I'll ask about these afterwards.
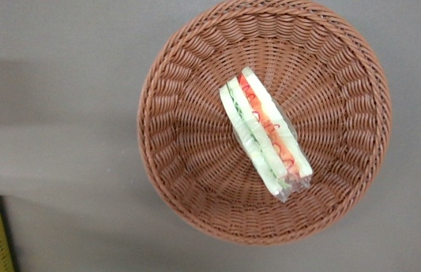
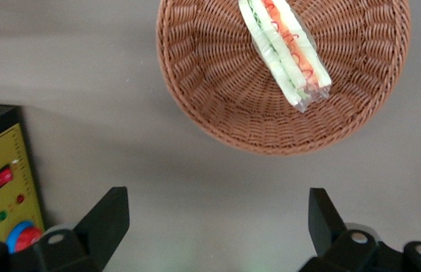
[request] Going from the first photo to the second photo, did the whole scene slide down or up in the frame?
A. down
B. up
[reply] B
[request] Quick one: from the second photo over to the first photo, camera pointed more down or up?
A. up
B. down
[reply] A
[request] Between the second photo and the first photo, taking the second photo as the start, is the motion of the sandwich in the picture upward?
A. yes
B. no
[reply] B
